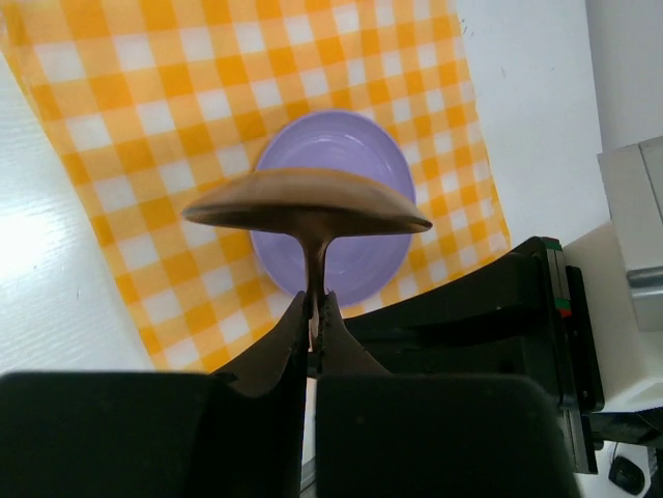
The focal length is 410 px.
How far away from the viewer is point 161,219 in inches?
13.61

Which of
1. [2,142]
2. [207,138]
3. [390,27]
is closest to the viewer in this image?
[2,142]

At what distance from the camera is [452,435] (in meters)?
0.03

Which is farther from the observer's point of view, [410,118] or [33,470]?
[410,118]

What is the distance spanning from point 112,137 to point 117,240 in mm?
82

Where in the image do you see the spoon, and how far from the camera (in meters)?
(309,202), 0.114 meters

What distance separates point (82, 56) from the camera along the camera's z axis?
302mm

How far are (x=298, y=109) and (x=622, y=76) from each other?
1.962ft

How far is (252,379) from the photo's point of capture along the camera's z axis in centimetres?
7.5

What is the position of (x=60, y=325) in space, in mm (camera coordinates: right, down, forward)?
(-215, 58, 320)

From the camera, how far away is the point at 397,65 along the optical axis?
1.494ft

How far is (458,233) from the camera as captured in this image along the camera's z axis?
53.0 centimetres

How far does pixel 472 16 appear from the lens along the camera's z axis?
516 mm

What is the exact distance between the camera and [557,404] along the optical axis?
5.13 inches

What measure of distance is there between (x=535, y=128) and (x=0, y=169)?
0.64 metres

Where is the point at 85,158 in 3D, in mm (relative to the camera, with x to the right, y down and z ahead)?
(-191, -73, 314)

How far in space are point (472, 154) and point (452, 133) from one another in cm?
4.4

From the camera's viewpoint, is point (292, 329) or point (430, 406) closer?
point (430, 406)
